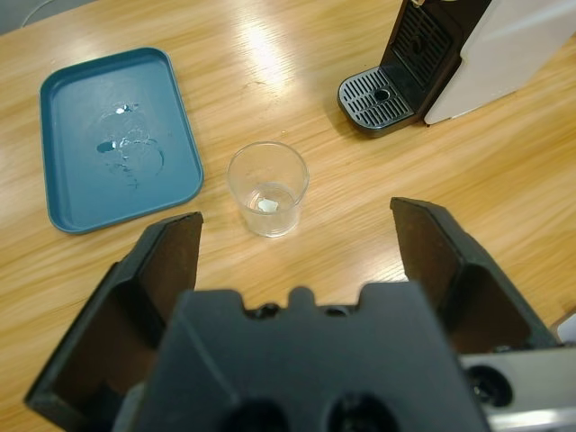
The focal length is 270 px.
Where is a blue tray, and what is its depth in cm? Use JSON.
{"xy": [122, 159], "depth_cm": 31.9}
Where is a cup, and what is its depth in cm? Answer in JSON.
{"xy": [268, 177], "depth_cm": 32.2}
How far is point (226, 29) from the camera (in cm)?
38.7
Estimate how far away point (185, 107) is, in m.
0.347
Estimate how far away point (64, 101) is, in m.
0.338
